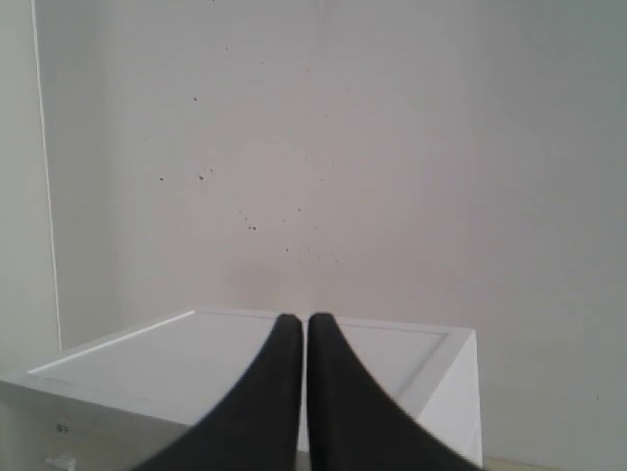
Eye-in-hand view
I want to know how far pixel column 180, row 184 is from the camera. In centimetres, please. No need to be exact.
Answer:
89 cm.
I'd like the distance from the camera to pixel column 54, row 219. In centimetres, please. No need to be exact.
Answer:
107 cm.
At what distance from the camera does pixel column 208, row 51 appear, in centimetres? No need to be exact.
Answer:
82 cm.
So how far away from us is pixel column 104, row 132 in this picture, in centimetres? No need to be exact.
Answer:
97 cm.
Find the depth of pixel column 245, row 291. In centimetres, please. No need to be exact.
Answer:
85 cm.
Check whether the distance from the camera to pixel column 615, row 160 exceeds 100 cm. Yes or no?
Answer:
No.
